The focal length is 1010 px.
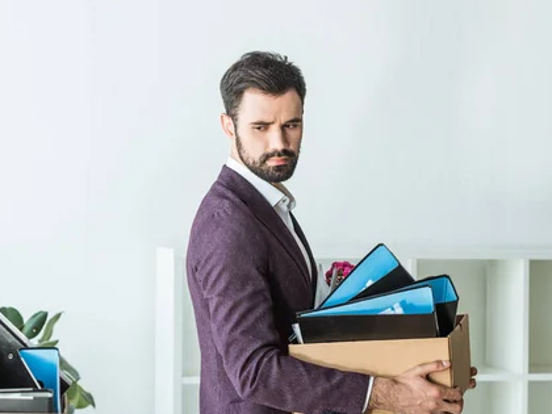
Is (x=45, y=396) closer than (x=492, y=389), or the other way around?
(x=45, y=396)

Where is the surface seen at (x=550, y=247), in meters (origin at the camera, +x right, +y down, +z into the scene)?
(0.91, 0.14, 3.34)

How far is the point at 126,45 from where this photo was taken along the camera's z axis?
307 centimetres

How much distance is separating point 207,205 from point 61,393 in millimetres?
514

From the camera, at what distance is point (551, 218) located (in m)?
3.35

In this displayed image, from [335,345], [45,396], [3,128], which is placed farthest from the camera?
[3,128]

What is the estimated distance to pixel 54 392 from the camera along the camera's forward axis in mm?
1307

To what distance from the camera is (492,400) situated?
3.18 m

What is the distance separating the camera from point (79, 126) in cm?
305

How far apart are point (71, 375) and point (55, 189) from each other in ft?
2.02

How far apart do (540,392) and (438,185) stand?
0.76 metres

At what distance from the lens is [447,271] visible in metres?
3.16

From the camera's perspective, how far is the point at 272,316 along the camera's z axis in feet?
5.42

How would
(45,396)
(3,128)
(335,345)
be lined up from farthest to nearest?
(3,128)
(335,345)
(45,396)

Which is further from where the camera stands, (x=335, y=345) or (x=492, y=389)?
(x=492, y=389)

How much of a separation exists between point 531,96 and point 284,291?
73.8 inches

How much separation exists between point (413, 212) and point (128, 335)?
98cm

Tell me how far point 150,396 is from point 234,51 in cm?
109

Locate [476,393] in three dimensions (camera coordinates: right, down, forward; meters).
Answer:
(0.64, 0.60, 3.23)

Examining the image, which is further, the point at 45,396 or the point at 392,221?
the point at 392,221

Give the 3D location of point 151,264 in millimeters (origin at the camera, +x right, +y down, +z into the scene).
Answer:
(-381, 177, 3087)

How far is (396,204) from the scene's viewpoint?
323 cm

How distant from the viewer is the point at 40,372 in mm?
1328
